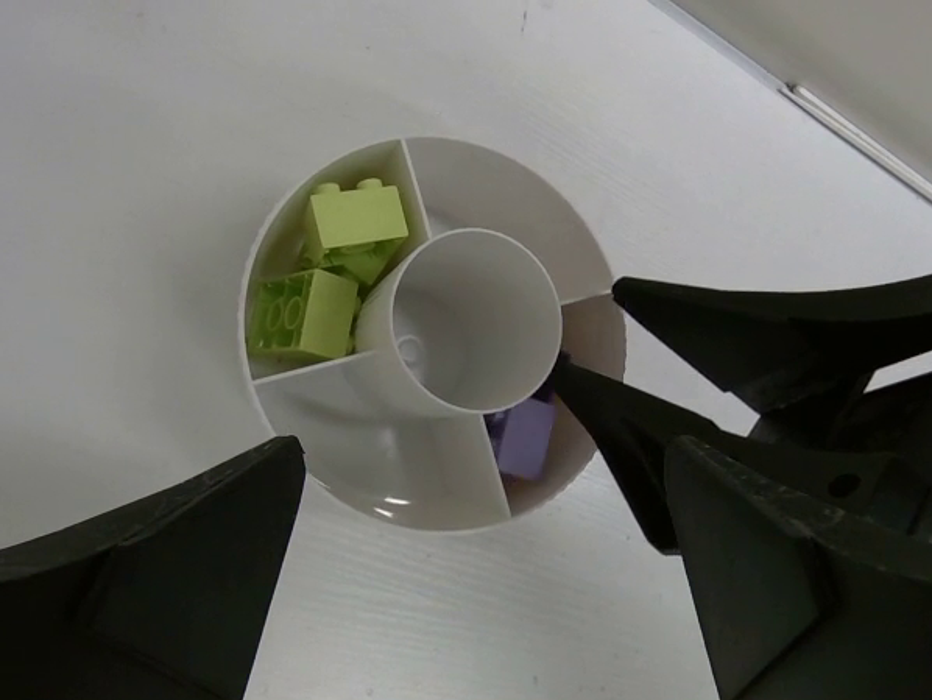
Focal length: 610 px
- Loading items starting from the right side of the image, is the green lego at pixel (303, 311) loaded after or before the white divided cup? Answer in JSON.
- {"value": "after"}
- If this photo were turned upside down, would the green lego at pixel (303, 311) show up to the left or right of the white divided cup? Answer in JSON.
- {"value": "right"}
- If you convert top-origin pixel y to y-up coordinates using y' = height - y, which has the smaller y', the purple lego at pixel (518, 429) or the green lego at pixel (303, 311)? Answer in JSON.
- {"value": "the purple lego"}
